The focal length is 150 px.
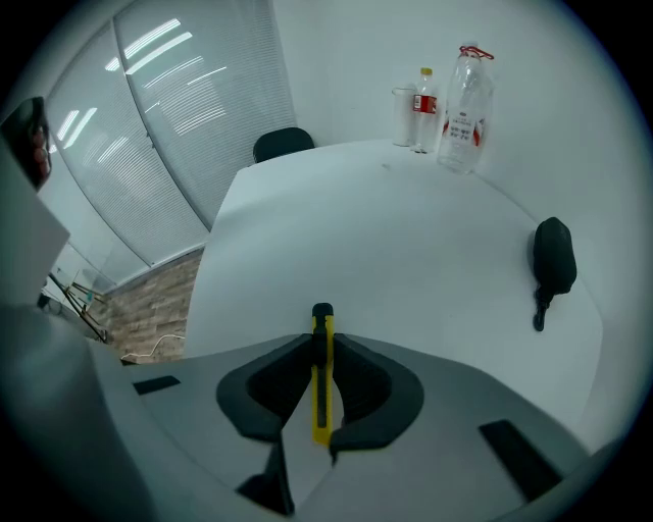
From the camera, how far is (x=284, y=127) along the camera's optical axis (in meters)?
0.973

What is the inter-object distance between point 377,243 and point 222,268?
204 mm

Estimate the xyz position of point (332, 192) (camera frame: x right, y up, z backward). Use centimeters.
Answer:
(1.0, 11.8, -26.0)

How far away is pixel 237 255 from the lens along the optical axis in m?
0.198

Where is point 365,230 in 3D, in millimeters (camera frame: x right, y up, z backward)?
(51, 36, -192)

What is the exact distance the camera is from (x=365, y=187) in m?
0.259

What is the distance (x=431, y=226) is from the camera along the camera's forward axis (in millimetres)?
183

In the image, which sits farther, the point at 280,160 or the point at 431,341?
the point at 280,160

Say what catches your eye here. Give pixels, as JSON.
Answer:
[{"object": "yellow utility knife", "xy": [323, 380]}]

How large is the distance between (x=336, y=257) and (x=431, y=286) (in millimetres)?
105

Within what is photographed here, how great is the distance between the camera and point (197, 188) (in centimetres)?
108.5

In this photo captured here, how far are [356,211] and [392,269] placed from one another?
10.6 cm

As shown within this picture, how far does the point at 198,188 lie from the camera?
1091 millimetres

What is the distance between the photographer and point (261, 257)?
18.9 cm

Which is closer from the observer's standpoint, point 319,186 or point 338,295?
point 338,295

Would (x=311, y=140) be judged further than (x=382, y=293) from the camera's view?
Yes

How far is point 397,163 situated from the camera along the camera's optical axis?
0.318 meters

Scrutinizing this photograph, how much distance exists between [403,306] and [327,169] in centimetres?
32.5
